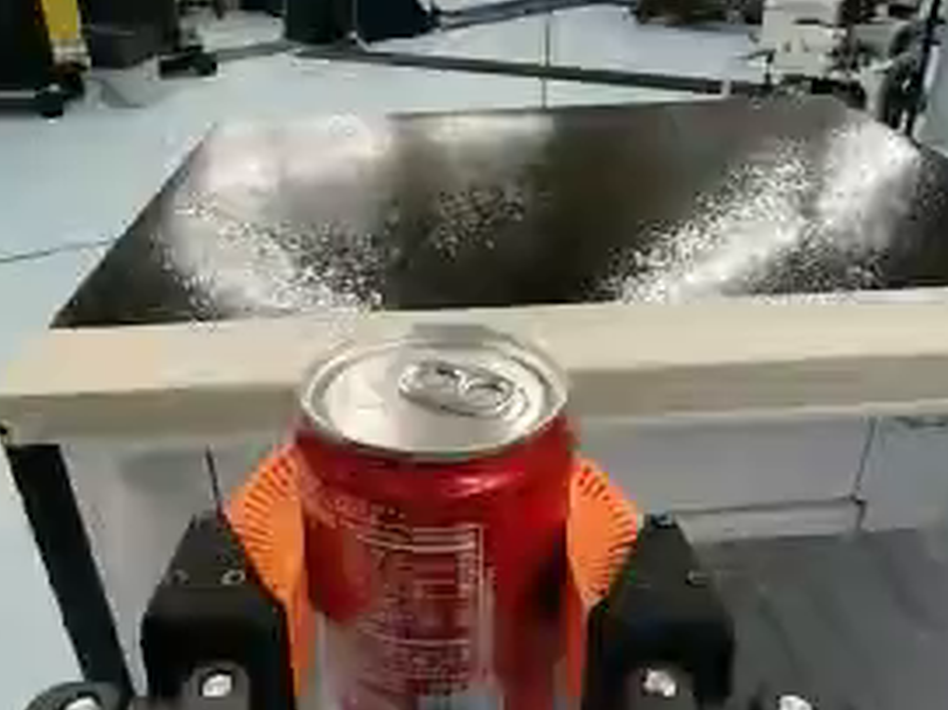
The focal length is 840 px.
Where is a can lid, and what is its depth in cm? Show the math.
Pixel: (449, 393)
Endpoints: (302, 408), (563, 384)
Apparent size = √((563 − 302)² + (408 − 384)²) = 262 px
Actual size ≈ 5.5 cm
Depth = focal length × actual size / apparent size = 840 × 5.5 / 262 = 17.6 cm
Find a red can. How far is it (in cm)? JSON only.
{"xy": [449, 540], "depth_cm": 15.3}
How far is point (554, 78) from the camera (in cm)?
444.8
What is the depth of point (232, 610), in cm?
13.9
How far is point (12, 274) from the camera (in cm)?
238.0
